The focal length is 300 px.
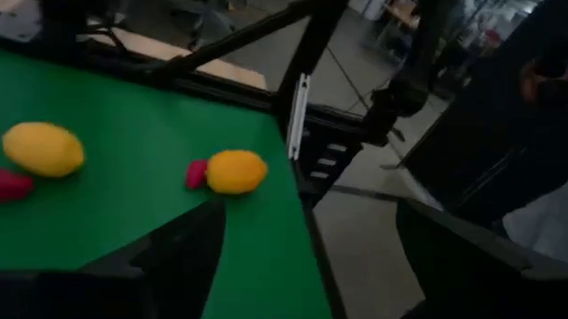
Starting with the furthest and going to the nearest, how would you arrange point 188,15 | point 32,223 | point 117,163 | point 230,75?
point 188,15 > point 230,75 > point 117,163 > point 32,223

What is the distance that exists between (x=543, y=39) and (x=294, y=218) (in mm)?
2034

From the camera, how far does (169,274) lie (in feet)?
0.218

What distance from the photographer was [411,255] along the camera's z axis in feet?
0.319

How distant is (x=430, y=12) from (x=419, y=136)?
271.5 centimetres

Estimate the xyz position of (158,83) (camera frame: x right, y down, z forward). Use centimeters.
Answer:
(-20.8, -12.6, 49.1)

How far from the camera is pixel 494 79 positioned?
1.836m

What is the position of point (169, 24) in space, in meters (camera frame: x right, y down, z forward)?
(-1.009, -1.189, 2.605)

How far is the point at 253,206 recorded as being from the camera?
39.1cm

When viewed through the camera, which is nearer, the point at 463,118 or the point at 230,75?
the point at 230,75

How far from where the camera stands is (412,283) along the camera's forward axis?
1587mm

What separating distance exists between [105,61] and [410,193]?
2256 mm

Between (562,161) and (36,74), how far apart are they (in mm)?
2191

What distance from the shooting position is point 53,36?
1.392 ft

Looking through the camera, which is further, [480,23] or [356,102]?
[480,23]

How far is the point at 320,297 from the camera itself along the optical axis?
33.2 centimetres

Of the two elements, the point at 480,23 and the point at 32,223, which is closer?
the point at 32,223

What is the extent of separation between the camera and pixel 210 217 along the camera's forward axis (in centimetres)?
8.9

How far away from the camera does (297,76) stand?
20.88 inches

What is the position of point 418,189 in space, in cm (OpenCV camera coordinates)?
(109.0, 24.2, 237.3)

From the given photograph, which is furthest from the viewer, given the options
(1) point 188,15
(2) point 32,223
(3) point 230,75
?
(1) point 188,15

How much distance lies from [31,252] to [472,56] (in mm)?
5086

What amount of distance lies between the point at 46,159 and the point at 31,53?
245 millimetres
